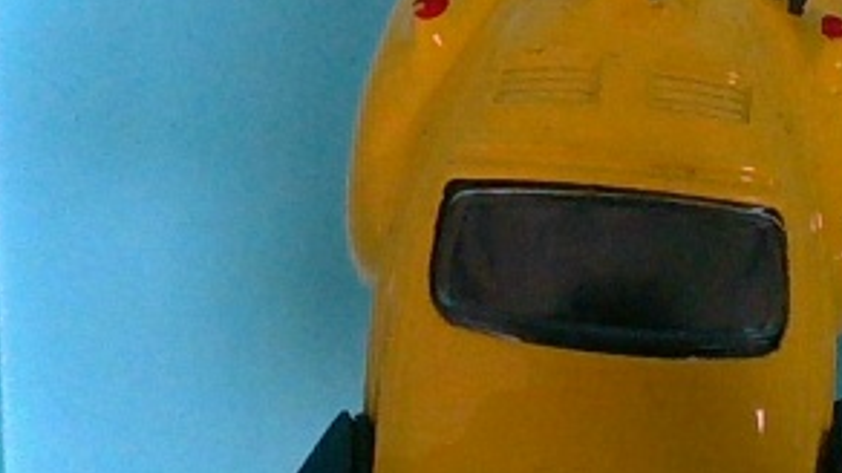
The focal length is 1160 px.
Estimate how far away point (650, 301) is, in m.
0.082
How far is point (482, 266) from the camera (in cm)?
8.3
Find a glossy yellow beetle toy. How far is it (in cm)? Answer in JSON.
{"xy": [606, 344], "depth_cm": 8.1}
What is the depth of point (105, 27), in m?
0.148
